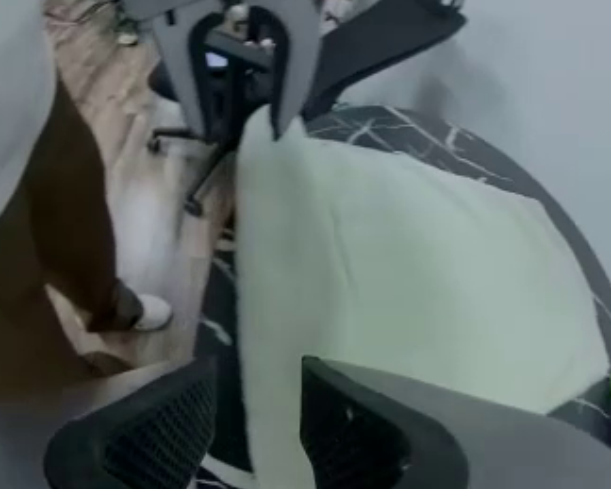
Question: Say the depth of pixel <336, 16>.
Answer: 154.6 centimeters

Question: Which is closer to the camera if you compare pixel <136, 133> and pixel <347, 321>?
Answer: Pixel <347, 321>

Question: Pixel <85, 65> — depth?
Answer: 118.0 centimeters

